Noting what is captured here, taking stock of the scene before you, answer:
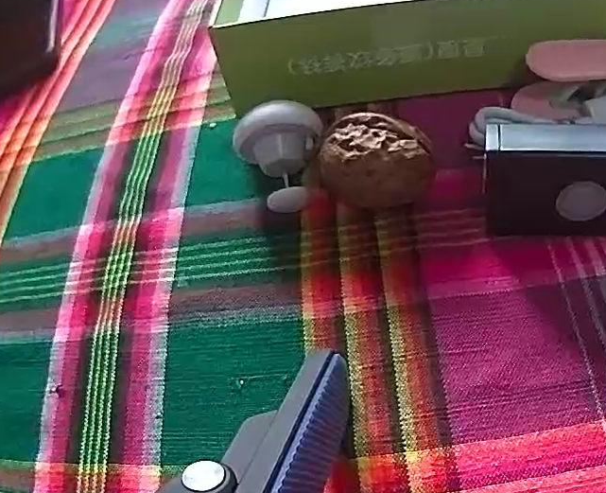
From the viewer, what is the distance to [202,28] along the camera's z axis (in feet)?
0.777

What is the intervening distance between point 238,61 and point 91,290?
80 mm

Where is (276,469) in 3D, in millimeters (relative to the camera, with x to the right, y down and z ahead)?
(-6, 34, 86)

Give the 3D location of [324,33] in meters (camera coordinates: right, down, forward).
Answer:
(0.004, -0.061, 0.160)

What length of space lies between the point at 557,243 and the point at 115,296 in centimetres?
12.0

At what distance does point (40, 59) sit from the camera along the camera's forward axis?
0.243 metres

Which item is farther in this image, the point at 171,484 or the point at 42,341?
the point at 42,341

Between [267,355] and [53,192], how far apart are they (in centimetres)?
10.9

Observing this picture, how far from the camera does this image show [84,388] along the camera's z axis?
145 millimetres

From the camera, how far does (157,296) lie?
0.513ft

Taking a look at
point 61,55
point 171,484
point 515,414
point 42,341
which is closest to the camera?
point 171,484

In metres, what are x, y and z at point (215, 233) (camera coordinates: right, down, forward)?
(-0.025, -0.003, 0.165)

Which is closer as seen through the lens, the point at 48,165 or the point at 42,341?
the point at 42,341

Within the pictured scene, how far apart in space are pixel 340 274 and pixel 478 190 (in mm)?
44

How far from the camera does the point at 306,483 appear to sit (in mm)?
93

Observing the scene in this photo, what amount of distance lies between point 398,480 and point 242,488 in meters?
0.043

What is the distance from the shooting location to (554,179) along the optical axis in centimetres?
12.3

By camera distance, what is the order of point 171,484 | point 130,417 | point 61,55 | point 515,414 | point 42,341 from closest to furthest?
point 171,484, point 515,414, point 130,417, point 42,341, point 61,55

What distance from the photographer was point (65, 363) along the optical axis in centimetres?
15.1

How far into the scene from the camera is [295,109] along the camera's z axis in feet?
0.503

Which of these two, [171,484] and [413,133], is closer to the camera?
[171,484]

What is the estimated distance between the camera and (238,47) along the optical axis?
0.544ft
